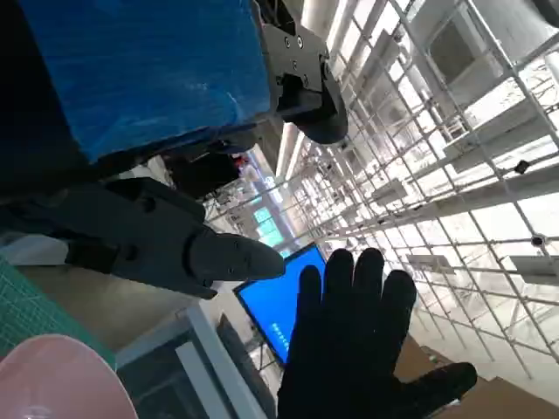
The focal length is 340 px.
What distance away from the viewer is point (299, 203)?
5593 mm

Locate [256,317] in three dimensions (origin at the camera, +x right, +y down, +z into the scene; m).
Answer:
(-0.073, 0.353, 1.143)

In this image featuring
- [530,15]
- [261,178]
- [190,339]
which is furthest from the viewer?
[261,178]

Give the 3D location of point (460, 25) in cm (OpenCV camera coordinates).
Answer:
(137.1, -139.9, 254.9)

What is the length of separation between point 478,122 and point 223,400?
298.6 centimetres

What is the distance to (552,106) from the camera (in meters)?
2.32

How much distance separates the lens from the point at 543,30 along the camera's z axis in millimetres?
2072

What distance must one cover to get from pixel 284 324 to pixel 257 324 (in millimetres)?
93

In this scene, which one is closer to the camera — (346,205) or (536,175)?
(536,175)

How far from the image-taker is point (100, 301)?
1.77 metres

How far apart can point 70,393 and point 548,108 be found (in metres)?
3.02

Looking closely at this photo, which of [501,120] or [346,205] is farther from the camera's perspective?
[346,205]

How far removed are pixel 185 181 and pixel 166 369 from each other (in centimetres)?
95.7

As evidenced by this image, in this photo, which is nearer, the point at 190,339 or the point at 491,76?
the point at 190,339

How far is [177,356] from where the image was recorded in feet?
3.66

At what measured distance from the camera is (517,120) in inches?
100.31

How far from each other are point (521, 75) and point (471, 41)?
44.6cm

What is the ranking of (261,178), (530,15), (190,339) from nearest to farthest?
1. (190,339)
2. (530,15)
3. (261,178)

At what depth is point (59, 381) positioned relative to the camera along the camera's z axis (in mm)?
317

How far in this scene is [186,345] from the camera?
3.519ft

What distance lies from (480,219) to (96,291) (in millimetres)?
3605

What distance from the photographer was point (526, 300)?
11.314ft

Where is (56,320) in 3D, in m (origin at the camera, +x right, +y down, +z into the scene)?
(-0.304, 0.150, 0.465)
